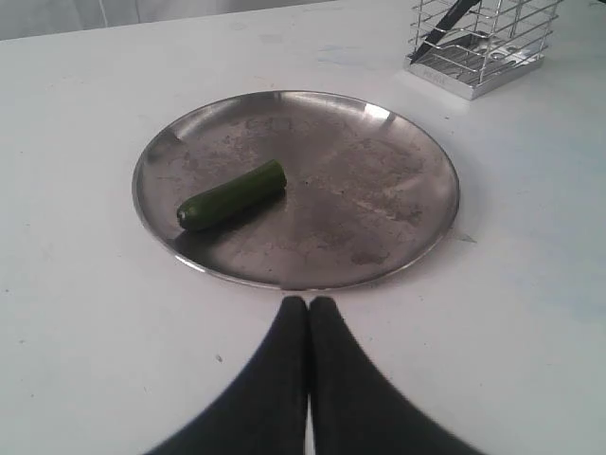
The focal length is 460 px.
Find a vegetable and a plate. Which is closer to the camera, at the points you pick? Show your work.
Vegetable: pixel (233, 193), depth ≈ 34.4 cm
Plate: pixel (379, 190), depth ≈ 38.3 cm
Depths: 34.4 < 38.3
Closer to the camera: vegetable
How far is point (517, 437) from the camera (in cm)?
23.3
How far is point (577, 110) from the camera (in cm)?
51.1
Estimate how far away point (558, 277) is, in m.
0.318
